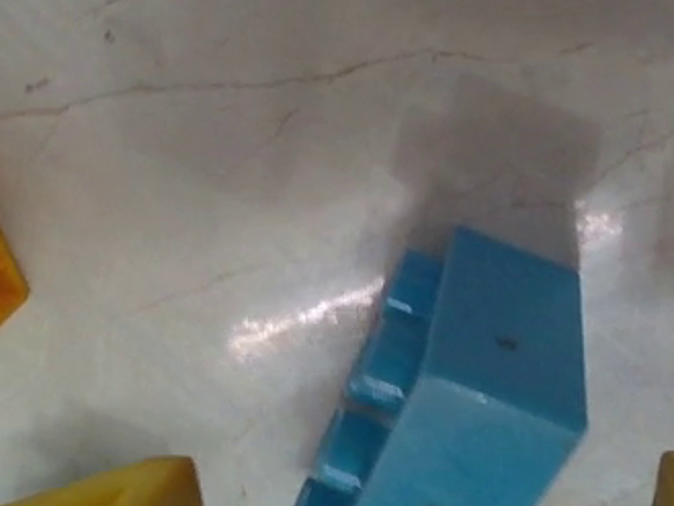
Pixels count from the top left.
[request] Give the depth of the long blue brick at [433, 470] relative to the camera.
[reply] Roughly 9.3 cm.
[request] More than 20 cm between the camera and point [316, 222]? Return a boolean.
[reply] False
[request] For this image, determine the depth of point [207, 152].
[reply] The depth is 11.5 cm.
